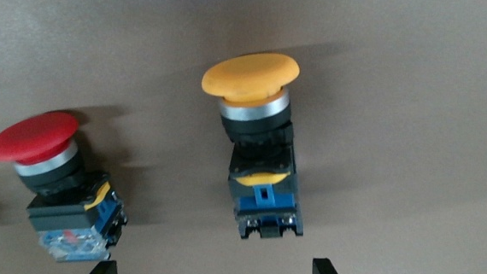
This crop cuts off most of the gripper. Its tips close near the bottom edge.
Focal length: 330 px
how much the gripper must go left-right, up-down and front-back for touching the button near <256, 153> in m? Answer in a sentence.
For the jaws to reach the button near <256, 153>, they need to travel 0.019 m to the right, 0.058 m up and 0.017 m back.
